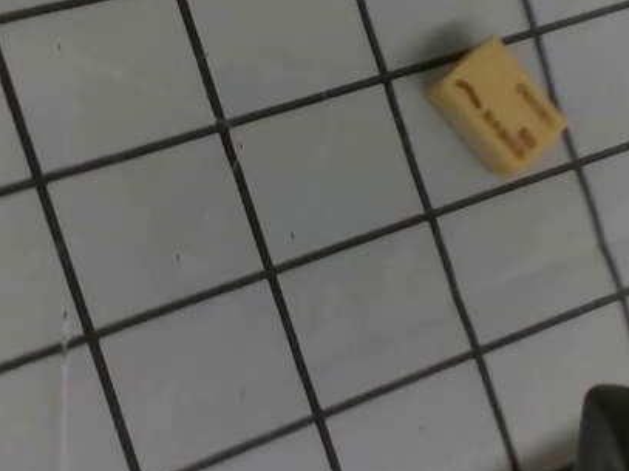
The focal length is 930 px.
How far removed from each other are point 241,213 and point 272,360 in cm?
4.0

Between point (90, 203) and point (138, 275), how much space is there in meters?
0.022

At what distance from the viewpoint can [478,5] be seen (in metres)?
0.270

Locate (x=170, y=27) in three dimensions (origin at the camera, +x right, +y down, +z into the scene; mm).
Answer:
(-38, -55, 246)

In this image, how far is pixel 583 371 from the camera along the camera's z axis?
0.274 m

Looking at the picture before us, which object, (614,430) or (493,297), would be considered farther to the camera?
(493,297)

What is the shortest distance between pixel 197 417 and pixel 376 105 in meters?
0.098

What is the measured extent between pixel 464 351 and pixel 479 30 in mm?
92

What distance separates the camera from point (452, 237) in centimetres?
26.5

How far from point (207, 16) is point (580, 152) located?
11.6 centimetres

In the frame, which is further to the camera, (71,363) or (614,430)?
(71,363)

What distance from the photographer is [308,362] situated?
0.827 feet

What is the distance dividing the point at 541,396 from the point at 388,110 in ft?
0.305

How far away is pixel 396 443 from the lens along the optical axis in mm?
258

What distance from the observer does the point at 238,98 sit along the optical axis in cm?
25.0

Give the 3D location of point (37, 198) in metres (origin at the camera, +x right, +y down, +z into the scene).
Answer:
(-0.070, -0.009, 0.235)

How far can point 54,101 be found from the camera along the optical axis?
237 mm

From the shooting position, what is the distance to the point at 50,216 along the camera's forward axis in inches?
9.26

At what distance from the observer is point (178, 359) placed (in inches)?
9.52

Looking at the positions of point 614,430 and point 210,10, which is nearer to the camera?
point 614,430

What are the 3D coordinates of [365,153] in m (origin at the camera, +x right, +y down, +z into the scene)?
(0.014, -0.023, 0.259)
